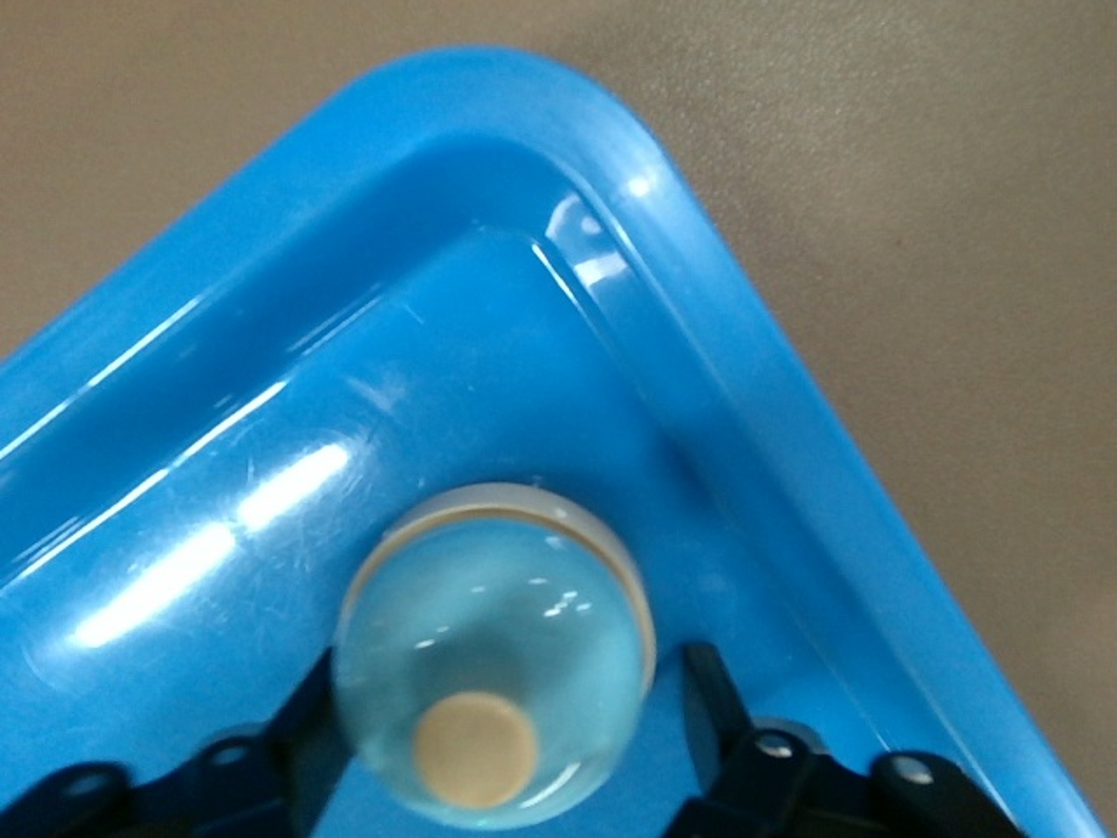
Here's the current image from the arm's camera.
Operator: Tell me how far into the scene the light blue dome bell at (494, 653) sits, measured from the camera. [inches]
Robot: 4.4 inches
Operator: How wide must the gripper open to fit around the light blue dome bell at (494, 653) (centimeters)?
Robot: 5.6 centimeters
